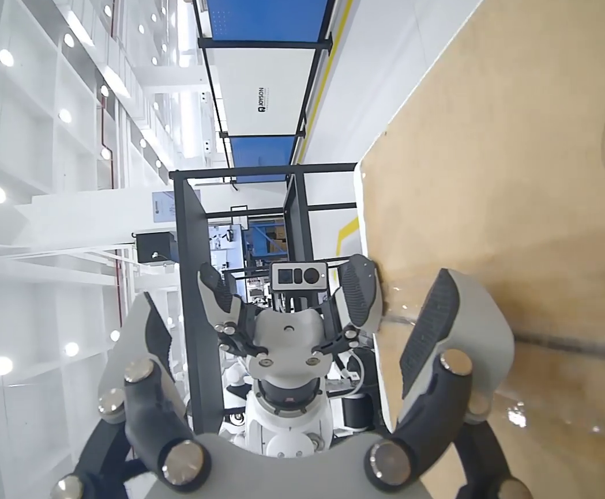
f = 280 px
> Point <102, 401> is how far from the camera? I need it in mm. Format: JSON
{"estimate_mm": 77}
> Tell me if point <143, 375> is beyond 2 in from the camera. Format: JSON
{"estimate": true}
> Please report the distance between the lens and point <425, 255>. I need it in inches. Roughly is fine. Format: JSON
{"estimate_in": 6}
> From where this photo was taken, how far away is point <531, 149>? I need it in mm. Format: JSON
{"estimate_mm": 86}
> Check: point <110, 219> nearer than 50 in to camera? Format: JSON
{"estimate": false}
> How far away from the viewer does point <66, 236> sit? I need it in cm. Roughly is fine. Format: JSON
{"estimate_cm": 322}
